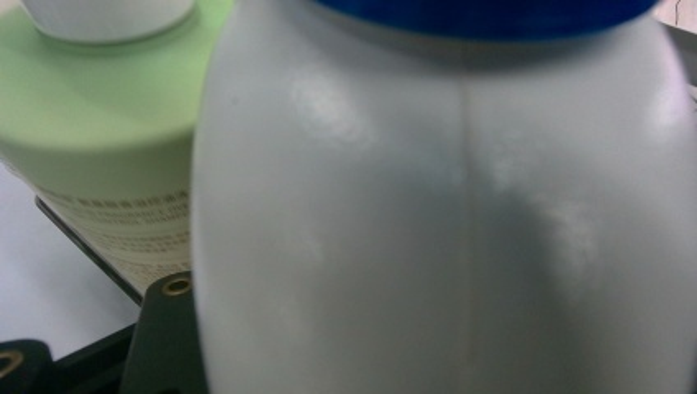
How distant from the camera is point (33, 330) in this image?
21.9 centimetres

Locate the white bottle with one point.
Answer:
(444, 204)

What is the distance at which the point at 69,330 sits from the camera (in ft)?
0.723

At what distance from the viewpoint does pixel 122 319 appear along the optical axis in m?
0.227

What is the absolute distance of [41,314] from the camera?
225mm

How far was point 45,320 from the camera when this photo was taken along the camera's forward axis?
223mm

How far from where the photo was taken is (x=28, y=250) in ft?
0.819
